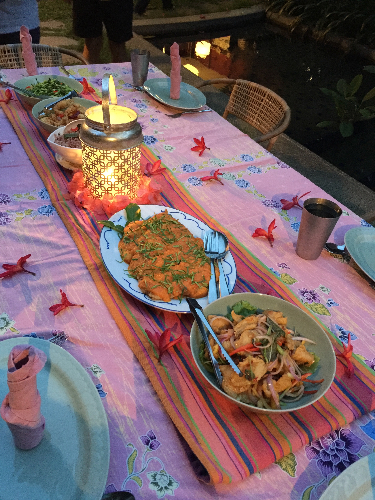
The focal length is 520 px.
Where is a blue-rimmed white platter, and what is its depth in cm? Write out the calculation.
Location: (133, 283)
Edge pixels: (100, 244), (236, 276)
Size in pixels = sqrt((236 - 100)**2 + (276 - 244)**2) = 140 px
Real size ~ 28.2 cm
Distance from the camera = focal length * real size / size in pixels = 520 * 28.2 / 140 = 104.7 cm
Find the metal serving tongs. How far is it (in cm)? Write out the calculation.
Location: (204, 334)
Edge pixels: (189, 297), (240, 376)
Size in pixels = sqrt((240 - 189)**2 + (376 - 297)**2) = 94 px
Real size ~ 15.9 cm
Distance from the camera = focal length * real size / size in pixels = 520 * 15.9 / 94 = 88.0 cm
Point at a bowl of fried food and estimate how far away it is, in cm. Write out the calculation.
Location: (266, 353)
Edge pixels: (194, 323), (330, 385)
Size in pixels = sqrt((330 - 194)**2 + (385 - 323)**2) = 149 px
Real size ~ 24.5 cm
Distance from the camera = focal length * real size / size in pixels = 520 * 24.5 / 149 = 85.5 cm
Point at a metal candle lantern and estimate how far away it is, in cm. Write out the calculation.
Location: (111, 146)
Edge pixels: (107, 73), (113, 195)
Size in pixels = sqrt((113 - 107)**2 + (195 - 73)**2) = 122 px
Real size ~ 26.6 cm
Distance from the camera = focal length * real size / size in pixels = 520 * 26.6 / 122 = 113.4 cm
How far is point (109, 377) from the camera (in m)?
0.886
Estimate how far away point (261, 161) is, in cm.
150.8
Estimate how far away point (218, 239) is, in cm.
108.1
